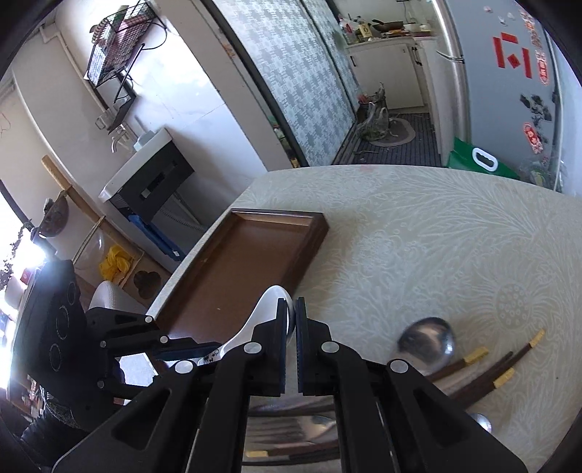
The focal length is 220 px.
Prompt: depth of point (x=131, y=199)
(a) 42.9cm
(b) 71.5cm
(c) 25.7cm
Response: (b)

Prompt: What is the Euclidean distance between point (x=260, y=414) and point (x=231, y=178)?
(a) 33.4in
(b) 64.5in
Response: (a)

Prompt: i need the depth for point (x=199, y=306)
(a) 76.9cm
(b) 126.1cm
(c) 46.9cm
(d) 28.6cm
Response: (d)

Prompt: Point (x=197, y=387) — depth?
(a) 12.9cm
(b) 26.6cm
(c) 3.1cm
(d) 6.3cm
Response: (d)

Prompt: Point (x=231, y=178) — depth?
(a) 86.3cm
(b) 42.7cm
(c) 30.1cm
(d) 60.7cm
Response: (a)

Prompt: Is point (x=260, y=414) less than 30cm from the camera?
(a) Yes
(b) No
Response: (a)

